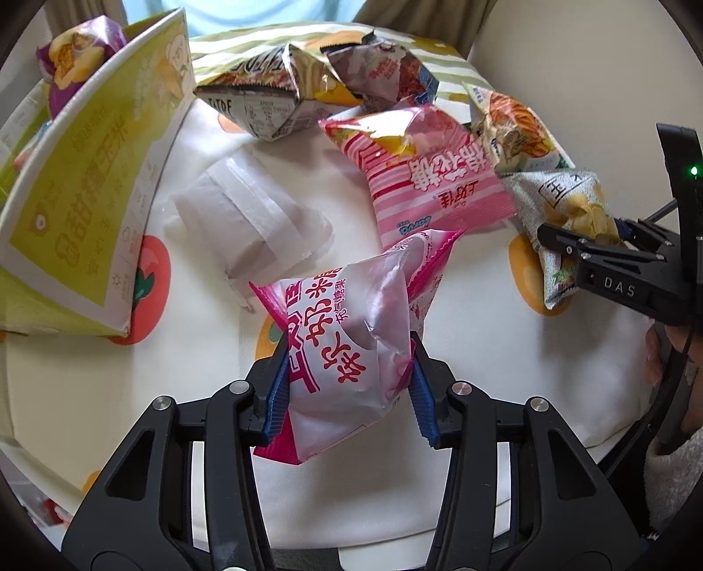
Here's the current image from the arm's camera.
Prompt: distance from camera to pixel (x=559, y=143)? Round it.
Response: 0.56 m

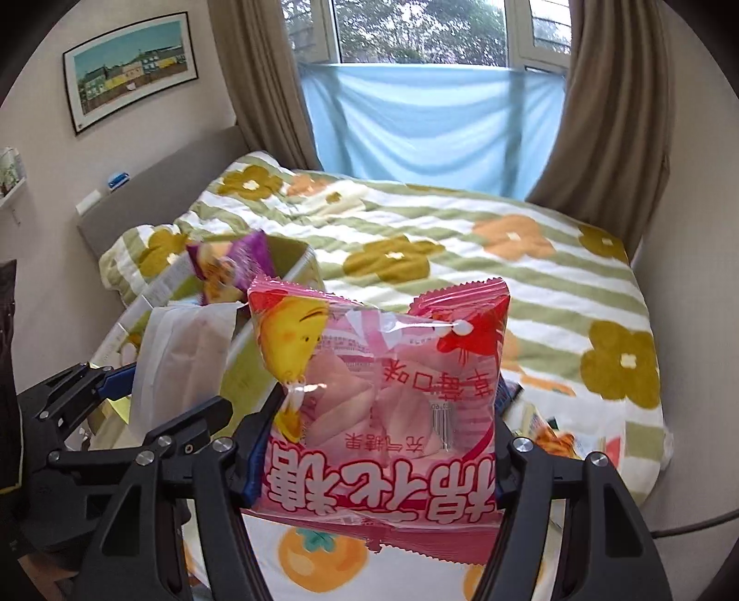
Prompt: distance from camera to pixel (x=203, y=299)? Round it.
Response: 0.29 m

